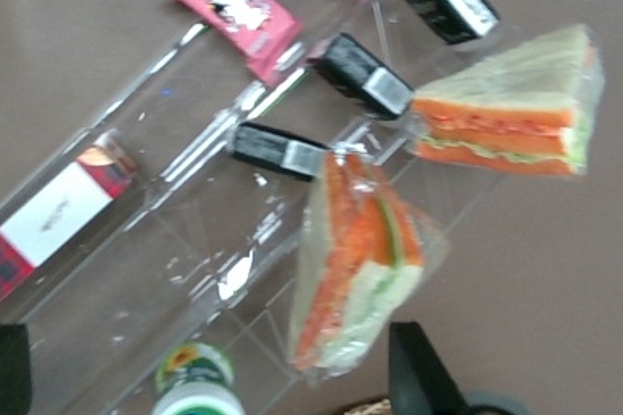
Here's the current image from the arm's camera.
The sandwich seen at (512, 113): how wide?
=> Probably around 4.3 inches.
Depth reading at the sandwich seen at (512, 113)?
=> The depth is 14.0 inches.
